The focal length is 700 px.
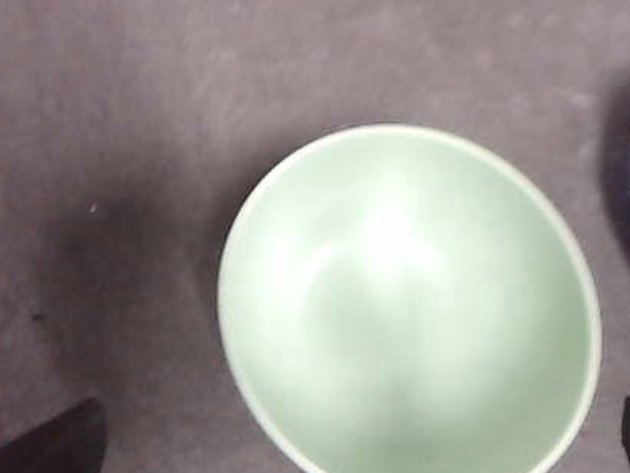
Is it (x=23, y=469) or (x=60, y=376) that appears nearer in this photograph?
(x=23, y=469)

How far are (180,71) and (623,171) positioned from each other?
0.726ft

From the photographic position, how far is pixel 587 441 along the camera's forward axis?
11.47 inches

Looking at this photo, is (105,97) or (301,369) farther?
(105,97)

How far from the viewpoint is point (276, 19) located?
13.29 inches

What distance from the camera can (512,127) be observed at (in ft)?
1.126

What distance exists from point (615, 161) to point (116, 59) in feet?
0.801

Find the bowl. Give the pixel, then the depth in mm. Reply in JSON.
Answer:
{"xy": [410, 316], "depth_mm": 290}

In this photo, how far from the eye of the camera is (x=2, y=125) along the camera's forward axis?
0.952 ft

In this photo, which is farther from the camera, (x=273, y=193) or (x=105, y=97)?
(x=105, y=97)

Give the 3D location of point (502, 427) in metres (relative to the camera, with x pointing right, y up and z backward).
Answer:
(0.070, -0.071, -0.255)

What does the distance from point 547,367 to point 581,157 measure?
5.21 inches

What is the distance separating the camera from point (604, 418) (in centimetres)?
29.6

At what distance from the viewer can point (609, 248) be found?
328mm

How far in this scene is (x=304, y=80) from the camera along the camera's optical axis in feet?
1.075

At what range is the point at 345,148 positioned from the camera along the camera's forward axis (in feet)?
0.856

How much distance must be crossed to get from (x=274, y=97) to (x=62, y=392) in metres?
0.153

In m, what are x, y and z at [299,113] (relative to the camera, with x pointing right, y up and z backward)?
(-0.007, 0.056, -0.321)
